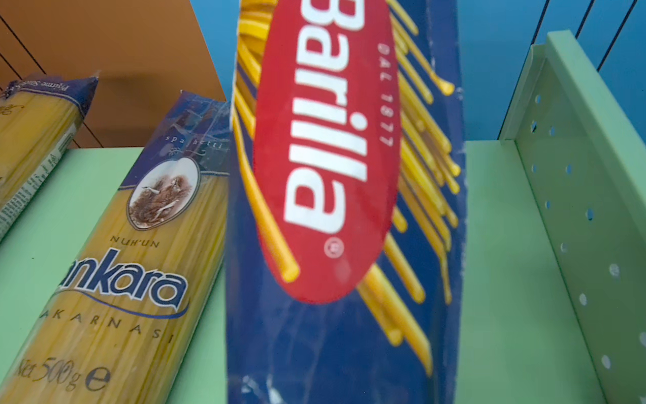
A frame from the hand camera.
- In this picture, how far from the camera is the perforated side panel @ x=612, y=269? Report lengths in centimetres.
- I'd estimate 14.6 cm.
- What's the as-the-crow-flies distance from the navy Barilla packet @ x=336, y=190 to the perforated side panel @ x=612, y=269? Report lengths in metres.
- Estimated: 0.156 m.
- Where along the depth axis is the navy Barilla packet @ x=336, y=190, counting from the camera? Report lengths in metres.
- It's roughly 0.066 m from the lens.
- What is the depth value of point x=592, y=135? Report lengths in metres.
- It's about 0.146 m away.
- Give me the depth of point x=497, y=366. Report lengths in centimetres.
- 16.5 cm from the camera.
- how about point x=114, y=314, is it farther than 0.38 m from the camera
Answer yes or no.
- No
